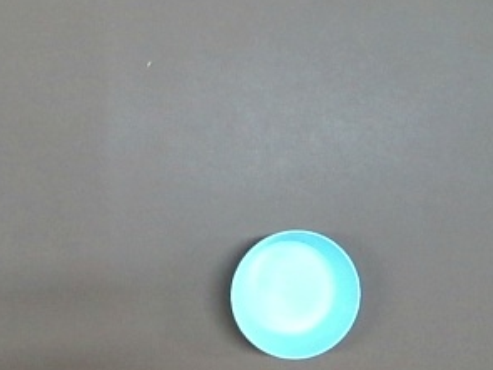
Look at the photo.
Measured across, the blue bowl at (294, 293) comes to 4.9 in.
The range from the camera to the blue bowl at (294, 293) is 25.0 in.
